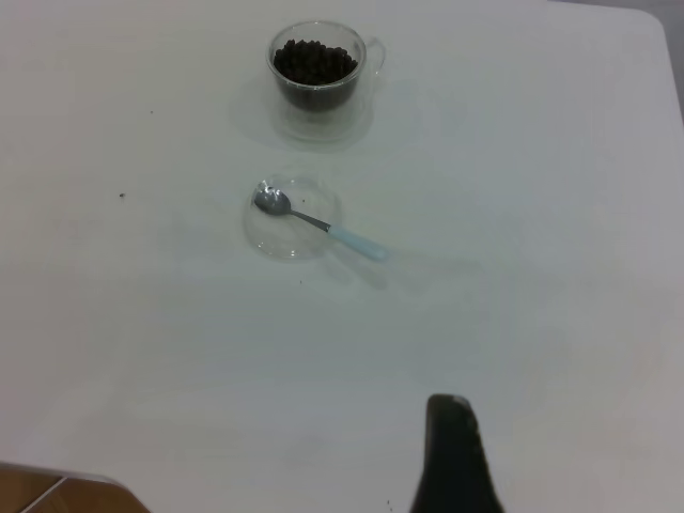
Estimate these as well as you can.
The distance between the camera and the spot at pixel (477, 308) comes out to 52.1 centimetres.
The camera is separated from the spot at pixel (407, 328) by 51.1 centimetres.
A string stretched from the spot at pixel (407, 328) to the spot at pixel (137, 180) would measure 27.8 centimetres.
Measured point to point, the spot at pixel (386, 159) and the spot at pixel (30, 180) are 32.1 centimetres apart.
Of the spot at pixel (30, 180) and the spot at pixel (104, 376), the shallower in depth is the spot at pixel (104, 376).
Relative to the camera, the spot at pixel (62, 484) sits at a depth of 46.2 centimetres.
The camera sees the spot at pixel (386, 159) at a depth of 60.3 centimetres.
